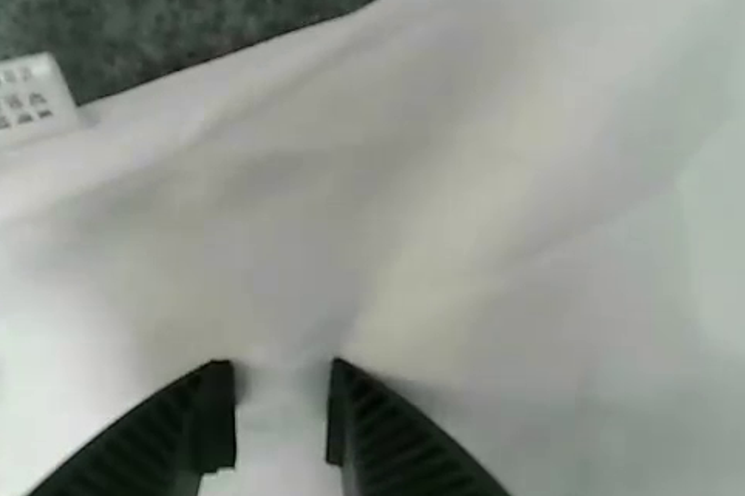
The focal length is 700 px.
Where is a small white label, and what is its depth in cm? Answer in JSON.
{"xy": [11, 90], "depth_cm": 10.9}
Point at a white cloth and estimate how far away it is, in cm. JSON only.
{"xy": [486, 187], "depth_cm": 12.2}
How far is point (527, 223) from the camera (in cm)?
12.3
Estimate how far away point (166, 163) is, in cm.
12.1
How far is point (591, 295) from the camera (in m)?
0.127
